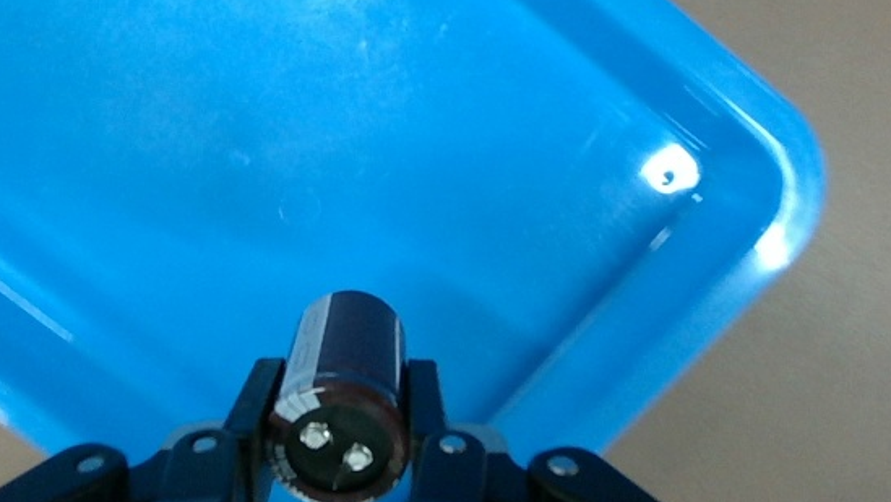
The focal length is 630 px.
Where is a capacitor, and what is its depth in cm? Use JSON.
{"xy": [340, 445], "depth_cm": 13.4}
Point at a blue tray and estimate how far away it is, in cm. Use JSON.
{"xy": [221, 56], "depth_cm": 23.4}
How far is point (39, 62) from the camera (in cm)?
23.9
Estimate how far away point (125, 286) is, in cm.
25.5
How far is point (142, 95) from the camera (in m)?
0.239
